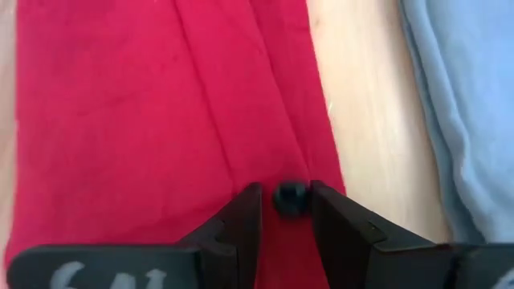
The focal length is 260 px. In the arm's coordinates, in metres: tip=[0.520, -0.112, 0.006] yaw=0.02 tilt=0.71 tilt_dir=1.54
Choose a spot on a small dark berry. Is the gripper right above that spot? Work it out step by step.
Small dark berry: pixel (291, 197)
Where the gripper would land: (283, 192)
Offset right in the image ≈ 0.003 m
Offset up in the image ≈ -0.003 m
Image right, in the arm's axes = (cos(yaw), sin(yaw)) = (cos(0.02), sin(0.02)) = (1.000, 0.020)
Image up, in the arm's axes = (-sin(yaw), cos(yaw)) = (-0.020, 1.000)
Move = offset right · image right + offset up · image up = 0.003 · (1.000, 0.020) + (-0.003) · (-0.020, 1.000) = (0.003, -0.003) m
New position = tip + move = (0.520, -0.112) + (0.003, -0.003) = (0.523, -0.115) m
Distance to move = √(0.003² + (-0.003)²) = 0.004 m
Lined up (within 0.02 m)? 0.004 < 0.02, so yes
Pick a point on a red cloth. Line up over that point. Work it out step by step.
Red cloth: pixel (161, 105)
Where the gripper would land: (283, 192)
Offset right in the image ≈ -0.054 m
Offset up in the image ≈ 0.037 m
Image right, in the arm's axes = (cos(yaw), sin(yaw)) = (cos(0.02), sin(0.02)) = (1.000, 0.020)
Image up, in the arm's axes = (-sin(yaw), cos(yaw)) = (-0.020, 1.000)
Move = offset right · image right + offset up · image up = -0.054 · (1.000, 0.020) + 0.037 · (-0.020, 1.000) = (-0.055, 0.036) m
New position = tip + move = (0.520, -0.112) + (-0.055, 0.036) = (0.465, -0.076) m
Distance to move = √((-0.055)² + 0.036²) = 0.066 m
Already lined up (within 0.02 m)? 0.066 ≥ 0.02, so no
